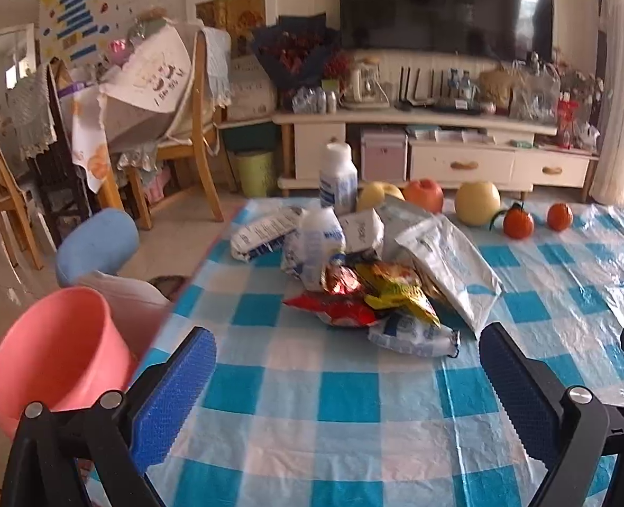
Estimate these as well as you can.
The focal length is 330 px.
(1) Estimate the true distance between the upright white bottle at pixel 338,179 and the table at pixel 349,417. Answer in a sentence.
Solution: The vector from the upright white bottle at pixel 338,179 to the table at pixel 349,417 has a length of 13.2 in.
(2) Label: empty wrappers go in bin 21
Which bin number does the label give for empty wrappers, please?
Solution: Bin 21
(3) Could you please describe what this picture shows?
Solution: A gripper's two jaws reach over a table with a checked cover, where bottles, wrappers and fruit are gathered, with a living room behind.
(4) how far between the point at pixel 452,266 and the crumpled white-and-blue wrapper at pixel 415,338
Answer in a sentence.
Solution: Taking depth into account, the point at pixel 452,266 and the crumpled white-and-blue wrapper at pixel 415,338 are 4.1 in apart.
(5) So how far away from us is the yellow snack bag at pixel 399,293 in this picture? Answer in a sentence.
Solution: As far as I can tell, the yellow snack bag at pixel 399,293 is 12.0 in from the camera.
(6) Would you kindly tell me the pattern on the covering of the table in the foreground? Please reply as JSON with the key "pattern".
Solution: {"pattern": "checked"}
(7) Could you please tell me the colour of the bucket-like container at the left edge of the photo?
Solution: It is pink.
